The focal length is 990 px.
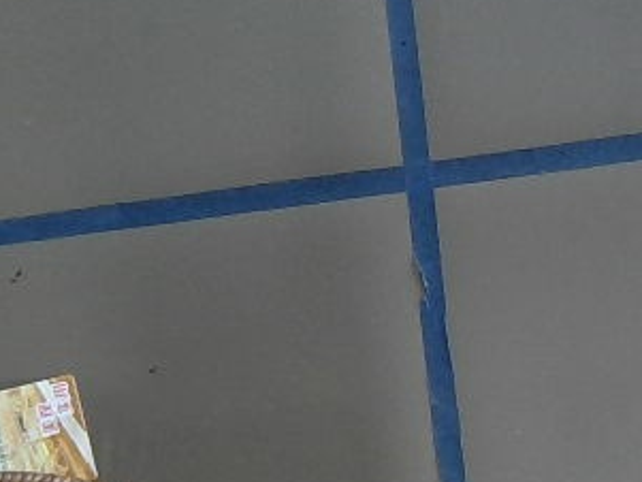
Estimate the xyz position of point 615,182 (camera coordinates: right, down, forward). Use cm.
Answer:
(10.8, -2.2, 35.6)

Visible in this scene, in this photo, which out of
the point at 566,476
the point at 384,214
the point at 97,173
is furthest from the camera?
the point at 97,173

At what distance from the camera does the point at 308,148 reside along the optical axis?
15.00 inches

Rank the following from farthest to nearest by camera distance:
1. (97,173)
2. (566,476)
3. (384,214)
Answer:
1. (97,173)
2. (384,214)
3. (566,476)

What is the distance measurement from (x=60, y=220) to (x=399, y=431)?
0.506 feet

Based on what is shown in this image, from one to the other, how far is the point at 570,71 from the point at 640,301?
0.089m

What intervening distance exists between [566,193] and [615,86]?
0.141ft

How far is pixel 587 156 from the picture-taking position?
359 millimetres

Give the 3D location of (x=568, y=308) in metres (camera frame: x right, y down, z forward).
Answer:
(0.091, 0.024, 0.355)

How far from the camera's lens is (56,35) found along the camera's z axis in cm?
40.6

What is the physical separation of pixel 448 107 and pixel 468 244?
0.051 metres

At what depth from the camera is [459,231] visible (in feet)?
1.201

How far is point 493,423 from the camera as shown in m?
0.356

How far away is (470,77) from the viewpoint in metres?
0.371

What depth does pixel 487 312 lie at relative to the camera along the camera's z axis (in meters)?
0.361

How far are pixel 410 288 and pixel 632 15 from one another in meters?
0.129

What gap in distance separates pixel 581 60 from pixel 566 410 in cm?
12.9

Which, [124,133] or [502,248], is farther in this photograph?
[124,133]

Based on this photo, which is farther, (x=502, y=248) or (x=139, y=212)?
(x=139, y=212)

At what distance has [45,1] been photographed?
40.8 centimetres

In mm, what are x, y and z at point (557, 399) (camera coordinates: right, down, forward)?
(87, 58, 352)

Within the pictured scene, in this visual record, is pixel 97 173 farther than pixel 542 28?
Yes

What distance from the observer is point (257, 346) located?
1.239 feet
